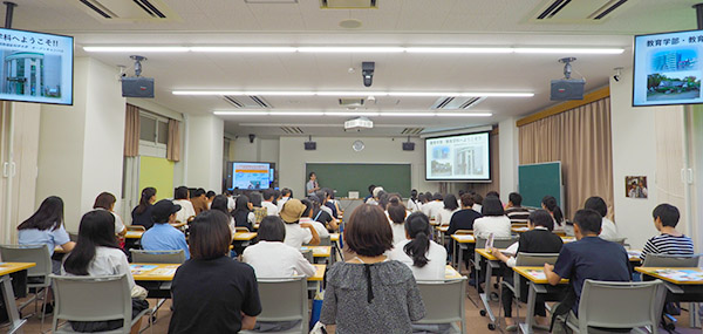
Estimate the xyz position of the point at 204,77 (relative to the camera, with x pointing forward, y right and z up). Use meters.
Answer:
(5.88, -2.34, 1.41)

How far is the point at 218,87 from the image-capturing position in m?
6.47

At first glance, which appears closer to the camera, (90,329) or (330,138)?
(90,329)

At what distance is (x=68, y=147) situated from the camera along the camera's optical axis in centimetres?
494

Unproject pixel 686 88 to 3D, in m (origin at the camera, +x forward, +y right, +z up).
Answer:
(3.38, 3.06, 0.72)

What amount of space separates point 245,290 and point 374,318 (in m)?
0.70

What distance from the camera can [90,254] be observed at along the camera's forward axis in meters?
2.34

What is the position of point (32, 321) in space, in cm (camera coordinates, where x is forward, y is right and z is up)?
(366, -316, -153)

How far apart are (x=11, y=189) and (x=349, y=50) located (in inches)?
169

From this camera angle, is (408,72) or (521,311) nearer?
(521,311)

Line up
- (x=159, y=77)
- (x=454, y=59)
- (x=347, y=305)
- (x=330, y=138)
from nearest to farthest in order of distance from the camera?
(x=347, y=305) < (x=454, y=59) < (x=159, y=77) < (x=330, y=138)

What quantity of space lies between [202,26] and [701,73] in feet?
16.0

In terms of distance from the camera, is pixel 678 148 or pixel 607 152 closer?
pixel 678 148

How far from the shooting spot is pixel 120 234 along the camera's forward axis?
14.3ft

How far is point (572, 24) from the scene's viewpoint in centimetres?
392

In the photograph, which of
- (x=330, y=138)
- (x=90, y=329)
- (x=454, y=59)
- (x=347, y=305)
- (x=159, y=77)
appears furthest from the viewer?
(x=330, y=138)

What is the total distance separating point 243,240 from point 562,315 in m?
3.49

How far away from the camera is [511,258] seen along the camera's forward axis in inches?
131

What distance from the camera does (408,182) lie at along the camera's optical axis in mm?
12688

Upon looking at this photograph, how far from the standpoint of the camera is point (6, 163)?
4215 millimetres

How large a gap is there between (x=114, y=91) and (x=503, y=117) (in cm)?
819

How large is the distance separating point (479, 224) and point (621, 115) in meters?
2.98

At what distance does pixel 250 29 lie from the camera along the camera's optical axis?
162 inches
